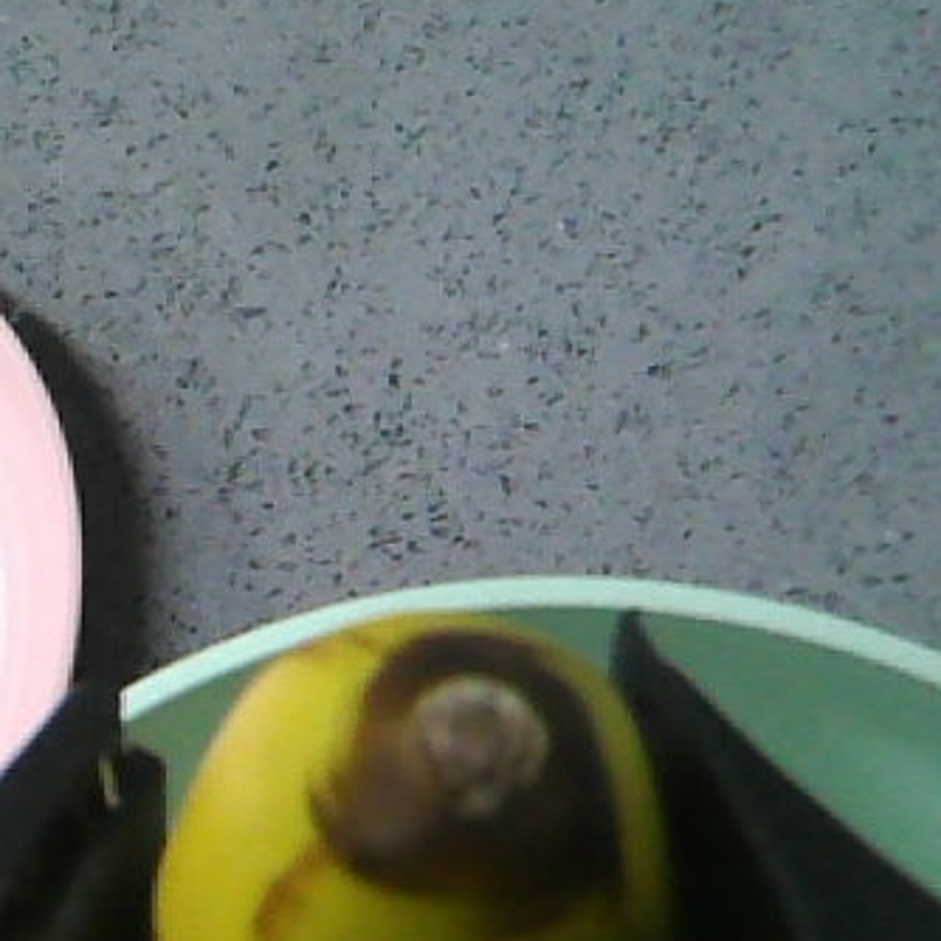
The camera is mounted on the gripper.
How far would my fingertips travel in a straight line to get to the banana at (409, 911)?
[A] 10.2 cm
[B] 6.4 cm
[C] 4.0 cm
[C] 4.0 cm
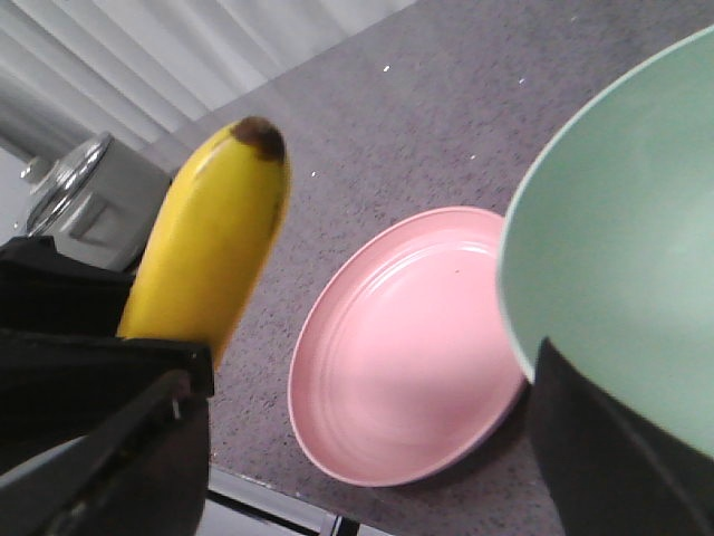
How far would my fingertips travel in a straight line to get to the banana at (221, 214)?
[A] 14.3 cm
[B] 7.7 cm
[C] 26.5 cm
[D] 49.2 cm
[B] 7.7 cm
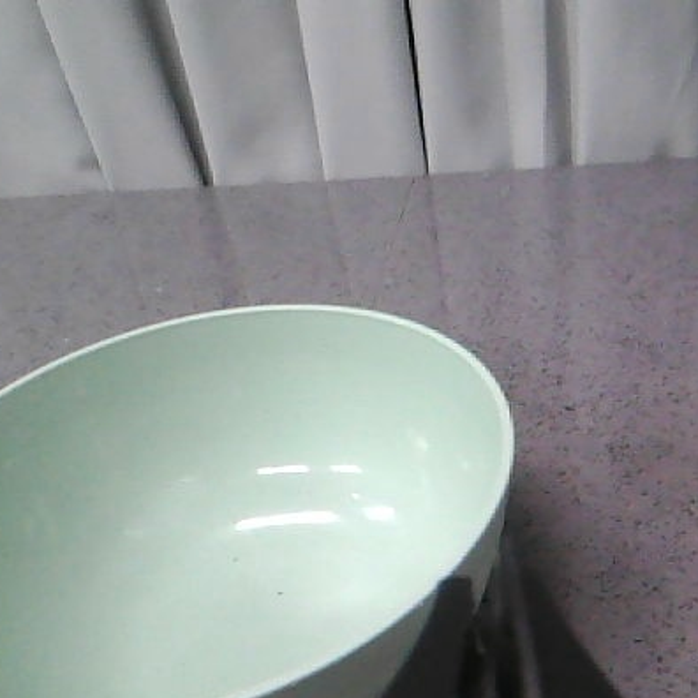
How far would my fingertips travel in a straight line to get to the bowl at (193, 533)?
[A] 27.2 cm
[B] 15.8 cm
[A] 27.2 cm
